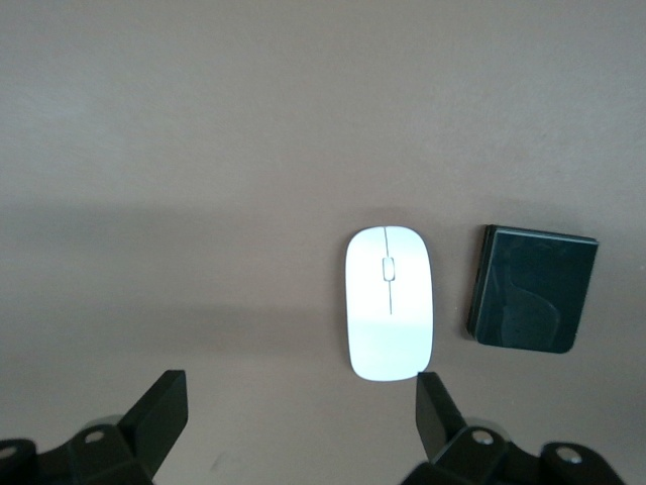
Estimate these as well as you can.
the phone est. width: 8cm
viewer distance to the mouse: 26cm
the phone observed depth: 27cm
